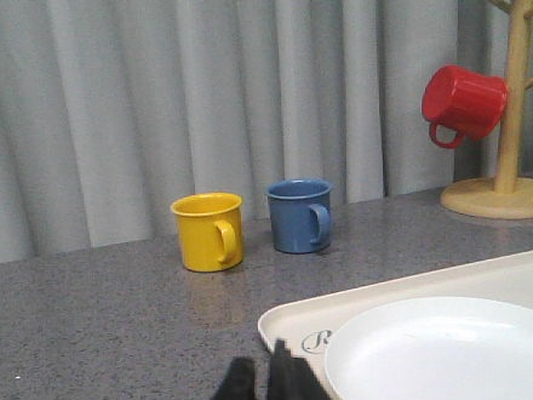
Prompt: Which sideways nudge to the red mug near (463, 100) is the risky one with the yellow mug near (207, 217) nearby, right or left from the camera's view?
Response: left

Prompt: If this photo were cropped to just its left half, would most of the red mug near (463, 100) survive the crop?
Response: no

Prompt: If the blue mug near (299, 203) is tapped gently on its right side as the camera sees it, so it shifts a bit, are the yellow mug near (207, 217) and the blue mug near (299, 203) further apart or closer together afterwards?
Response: closer together

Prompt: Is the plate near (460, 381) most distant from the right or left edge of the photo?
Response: left

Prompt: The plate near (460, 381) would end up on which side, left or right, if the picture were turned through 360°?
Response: right

